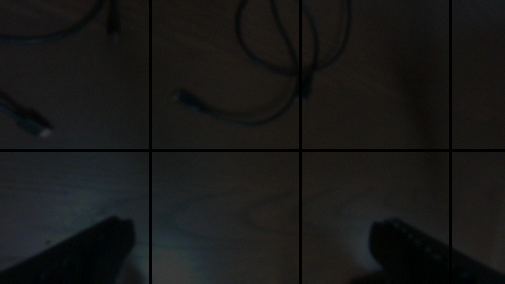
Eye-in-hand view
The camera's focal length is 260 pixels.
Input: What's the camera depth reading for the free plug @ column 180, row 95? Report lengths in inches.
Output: 12.7 inches
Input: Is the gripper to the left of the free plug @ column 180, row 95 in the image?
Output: Nope
